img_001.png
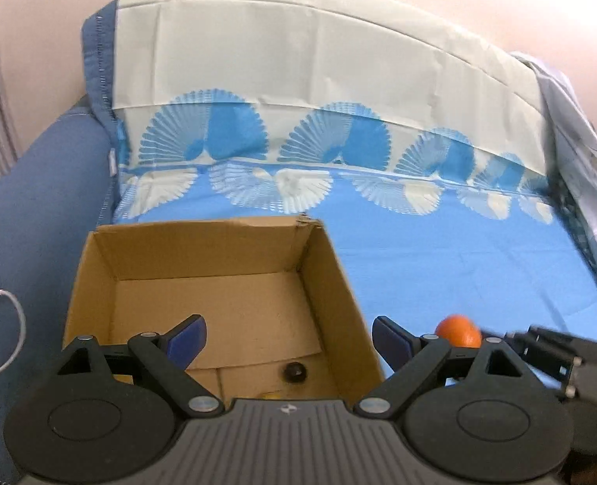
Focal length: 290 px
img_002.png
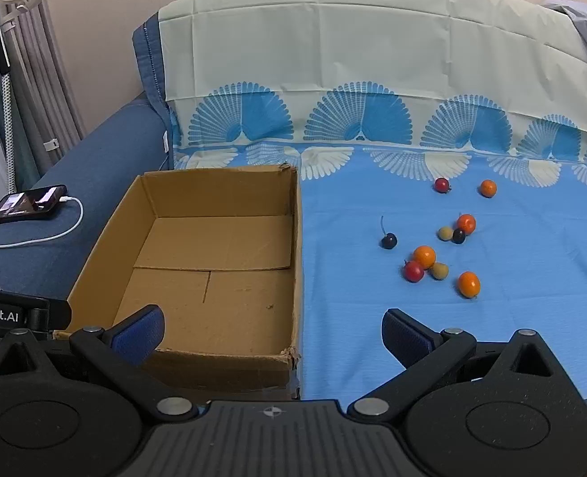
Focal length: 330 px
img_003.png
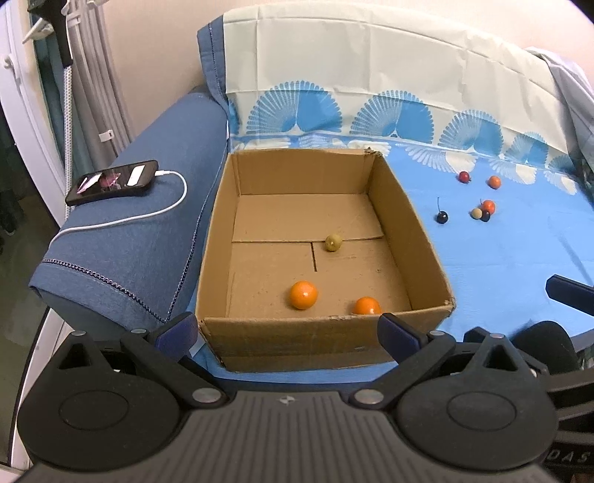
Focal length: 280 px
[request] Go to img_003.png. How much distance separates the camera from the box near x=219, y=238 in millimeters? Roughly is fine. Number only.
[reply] 381
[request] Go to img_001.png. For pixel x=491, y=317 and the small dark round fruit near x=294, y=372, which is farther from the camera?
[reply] pixel x=491, y=317
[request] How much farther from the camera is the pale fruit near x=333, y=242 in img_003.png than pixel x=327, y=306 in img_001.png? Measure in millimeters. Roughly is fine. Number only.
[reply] 106
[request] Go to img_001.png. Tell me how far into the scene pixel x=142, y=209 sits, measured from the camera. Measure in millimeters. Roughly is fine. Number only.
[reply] 499
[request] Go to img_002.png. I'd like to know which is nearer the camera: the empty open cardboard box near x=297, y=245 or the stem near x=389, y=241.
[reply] empty open cardboard box
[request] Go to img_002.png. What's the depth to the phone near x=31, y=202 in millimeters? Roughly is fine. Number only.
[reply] 430
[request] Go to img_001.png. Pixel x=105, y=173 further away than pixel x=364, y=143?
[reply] nope
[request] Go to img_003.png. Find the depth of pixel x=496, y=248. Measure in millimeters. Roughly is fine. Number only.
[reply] 476
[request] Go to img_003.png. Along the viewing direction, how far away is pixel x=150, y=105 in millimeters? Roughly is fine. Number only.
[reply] 876
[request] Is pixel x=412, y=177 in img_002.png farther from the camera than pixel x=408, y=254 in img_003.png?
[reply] yep
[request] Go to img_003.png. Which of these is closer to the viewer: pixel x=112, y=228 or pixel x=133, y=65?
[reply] pixel x=112, y=228
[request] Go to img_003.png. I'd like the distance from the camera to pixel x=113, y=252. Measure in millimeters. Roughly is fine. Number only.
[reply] 293
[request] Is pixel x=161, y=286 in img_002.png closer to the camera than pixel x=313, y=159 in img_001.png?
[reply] yep
